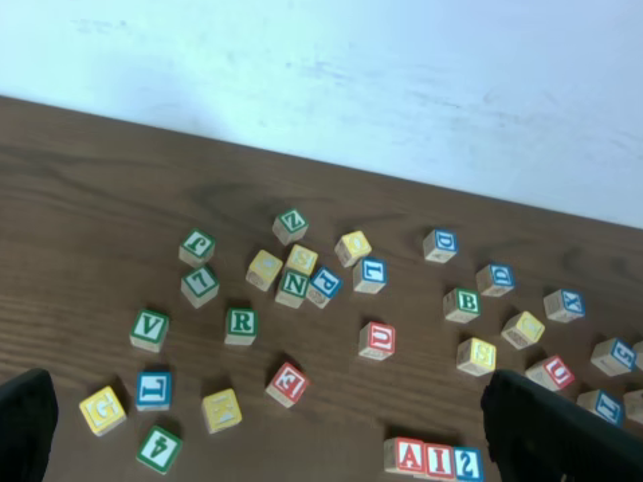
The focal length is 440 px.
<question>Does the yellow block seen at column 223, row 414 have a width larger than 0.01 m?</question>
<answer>yes</answer>
